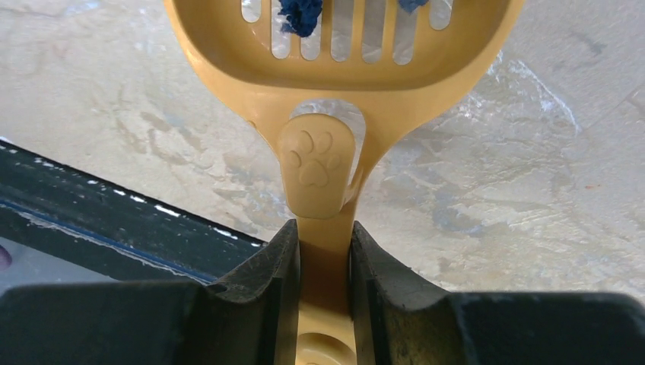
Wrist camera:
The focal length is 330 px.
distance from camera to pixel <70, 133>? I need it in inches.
8.6 inches
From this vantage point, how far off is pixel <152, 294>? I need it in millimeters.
39 millimeters
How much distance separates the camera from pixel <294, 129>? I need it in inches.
3.7 inches
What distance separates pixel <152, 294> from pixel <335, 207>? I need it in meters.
0.069 meters
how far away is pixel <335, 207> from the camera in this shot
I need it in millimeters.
104 millimeters
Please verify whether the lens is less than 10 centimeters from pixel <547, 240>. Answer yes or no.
No
